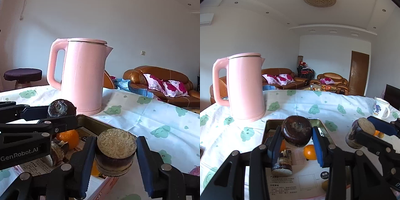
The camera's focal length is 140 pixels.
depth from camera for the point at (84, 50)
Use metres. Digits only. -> 0.38
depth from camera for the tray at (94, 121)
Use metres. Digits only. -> 0.32
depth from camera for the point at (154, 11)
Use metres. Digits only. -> 2.58
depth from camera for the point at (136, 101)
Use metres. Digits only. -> 0.47
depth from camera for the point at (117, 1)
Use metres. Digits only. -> 2.28
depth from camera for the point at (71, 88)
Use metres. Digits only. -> 0.42
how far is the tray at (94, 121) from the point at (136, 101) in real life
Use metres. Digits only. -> 0.21
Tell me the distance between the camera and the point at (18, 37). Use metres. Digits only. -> 1.96
